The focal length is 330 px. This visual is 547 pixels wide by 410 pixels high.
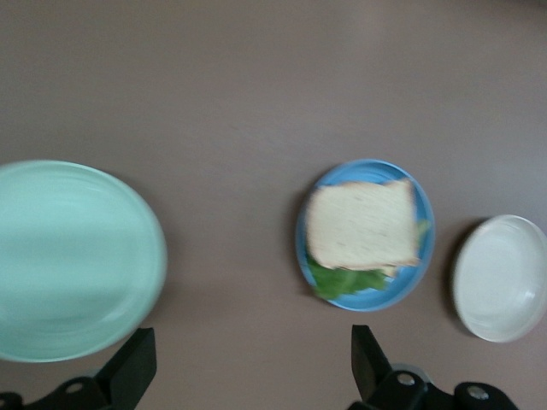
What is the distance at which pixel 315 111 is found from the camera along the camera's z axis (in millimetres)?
428

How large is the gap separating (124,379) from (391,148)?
0.436 m

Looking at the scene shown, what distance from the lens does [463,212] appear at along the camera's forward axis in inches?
20.21

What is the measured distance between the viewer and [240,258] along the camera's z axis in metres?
0.408

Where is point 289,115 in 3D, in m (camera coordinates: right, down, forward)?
(0.017, -0.117, 0.418)

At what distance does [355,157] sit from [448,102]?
0.179 metres

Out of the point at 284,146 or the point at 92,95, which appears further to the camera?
the point at 284,146

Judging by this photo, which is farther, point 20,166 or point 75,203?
point 75,203

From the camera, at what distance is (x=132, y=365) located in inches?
4.94

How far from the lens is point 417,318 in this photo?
1.633ft

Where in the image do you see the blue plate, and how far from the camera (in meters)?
[402, 290], 0.458 meters

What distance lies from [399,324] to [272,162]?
0.305 m

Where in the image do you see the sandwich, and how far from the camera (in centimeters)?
[363,225], 44.0 centimeters

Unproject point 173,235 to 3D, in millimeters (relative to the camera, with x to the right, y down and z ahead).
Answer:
(-119, 31, 382)

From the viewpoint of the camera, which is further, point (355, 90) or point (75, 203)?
point (355, 90)

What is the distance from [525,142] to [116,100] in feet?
2.023

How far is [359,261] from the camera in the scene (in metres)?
0.432

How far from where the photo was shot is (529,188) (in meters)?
0.555

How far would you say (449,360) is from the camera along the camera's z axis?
0.521m
